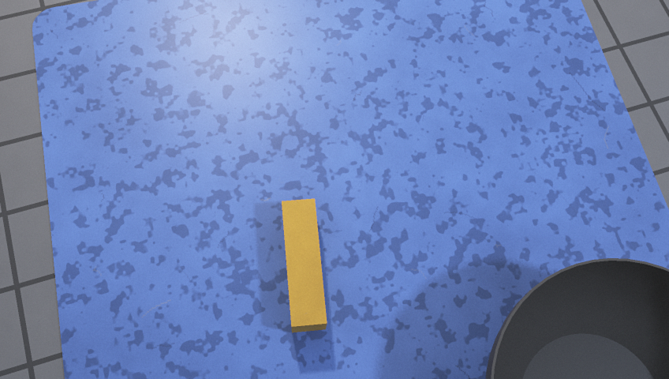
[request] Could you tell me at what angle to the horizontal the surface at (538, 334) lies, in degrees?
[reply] around 40 deg
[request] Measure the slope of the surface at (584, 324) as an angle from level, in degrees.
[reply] around 39 deg
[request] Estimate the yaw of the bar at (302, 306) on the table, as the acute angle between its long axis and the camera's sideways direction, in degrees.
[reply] around 84 deg
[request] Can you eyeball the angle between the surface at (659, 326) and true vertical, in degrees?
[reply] around 40 deg
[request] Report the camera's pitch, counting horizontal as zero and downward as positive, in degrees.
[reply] around 69 deg
